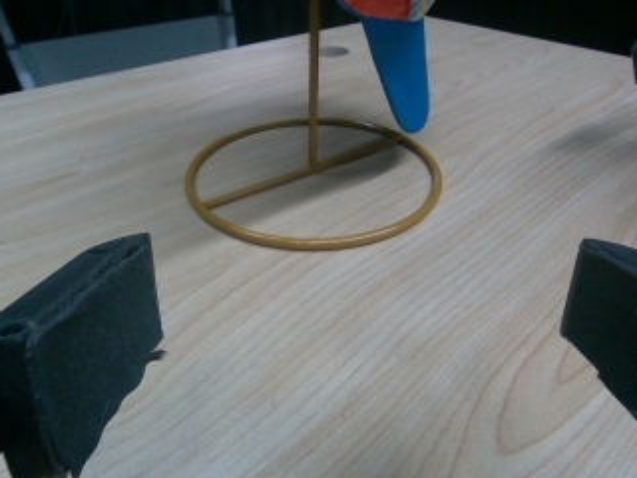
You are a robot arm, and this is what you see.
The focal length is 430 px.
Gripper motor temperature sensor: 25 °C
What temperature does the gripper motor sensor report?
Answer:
25 °C
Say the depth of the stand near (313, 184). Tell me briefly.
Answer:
Approximately 268 mm.
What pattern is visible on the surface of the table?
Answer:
The table surface has a light wood-grain pattern.
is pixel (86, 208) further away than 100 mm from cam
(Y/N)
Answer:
Y.
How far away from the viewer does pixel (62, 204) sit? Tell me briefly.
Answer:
Approximately 253 mm.
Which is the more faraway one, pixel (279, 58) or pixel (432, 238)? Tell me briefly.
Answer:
Pixel (279, 58) is further.
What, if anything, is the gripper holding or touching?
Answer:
Nothing; the gripper is empty.
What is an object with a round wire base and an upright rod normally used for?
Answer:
It is normally used as a stand to hold or display something upright.
